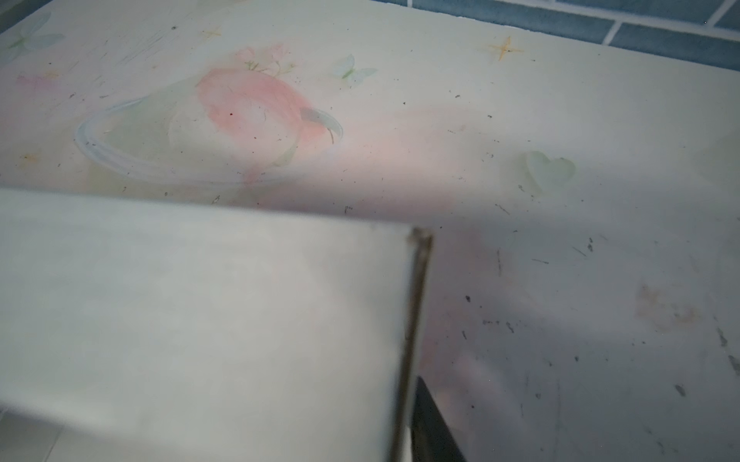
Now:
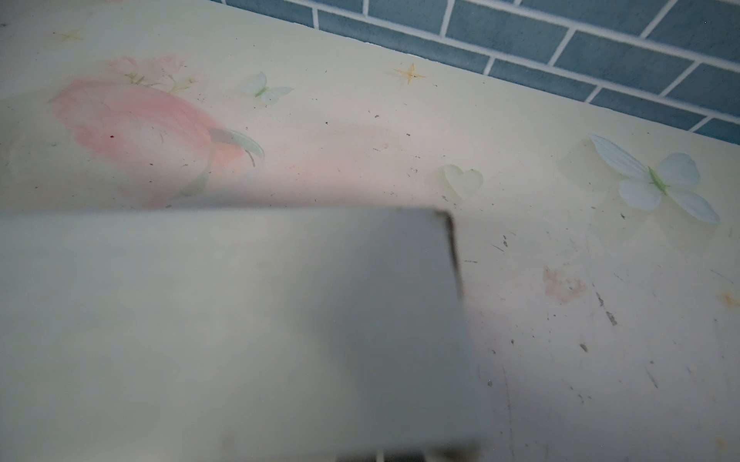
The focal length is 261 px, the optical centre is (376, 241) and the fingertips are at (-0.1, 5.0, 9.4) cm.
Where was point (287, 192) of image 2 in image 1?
[358, 169]
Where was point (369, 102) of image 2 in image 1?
[451, 82]
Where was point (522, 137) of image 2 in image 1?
[642, 121]
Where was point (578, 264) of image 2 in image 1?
[696, 288]
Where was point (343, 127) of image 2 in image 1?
[420, 107]
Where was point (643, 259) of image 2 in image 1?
out of view
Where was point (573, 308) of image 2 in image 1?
[675, 339]
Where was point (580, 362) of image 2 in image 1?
[670, 405]
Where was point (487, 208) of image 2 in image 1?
[574, 204]
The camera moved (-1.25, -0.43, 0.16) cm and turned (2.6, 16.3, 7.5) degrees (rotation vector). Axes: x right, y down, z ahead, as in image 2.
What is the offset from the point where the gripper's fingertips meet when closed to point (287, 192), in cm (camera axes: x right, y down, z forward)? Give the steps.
Match in image 1: (358, 169)
Lens distortion: small
Without the rotation = (358, 169) rotated by (-2.6, -16.3, -7.5) degrees = (271, 185)
Shift in x = 271 - 287 = -16 px
Pixels from centre = 271 - 376 = -105 px
Depth = (focal length · move right - pixels from centre · move ahead) / shift = (261 · (-1.25) - (-105) · 0.16) / (-16) = (-326.25 - (-16.8)) / (-16) = -309.45 / (-16) = 19.3 cm
Right of the camera ≈ -6.6 cm
Down from the camera ≈ -3.4 cm
From the fingertips = (right, down, depth) - fingertips = (-6.6, -3.4, 19.3) - (-0.1, 5.0, 9.4) = (-6.5, -8.4, 9.9) cm
Between the fingers? no
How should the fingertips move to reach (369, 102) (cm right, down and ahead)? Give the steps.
Match in image 1: (451, 82)
Lens distortion: small, but non-square pixels can throw off triangulation
Depth by eye ≈ 25.3 cm
Right of the camera ≈ -0.7 cm
Down from the camera ≈ -12.6 cm
From the fingertips = (right, down, depth) - fingertips = (-0.7, -12.6, 25.3) - (-0.1, 5.0, 9.4) = (-0.6, -17.6, 15.9) cm
Between the fingers? no
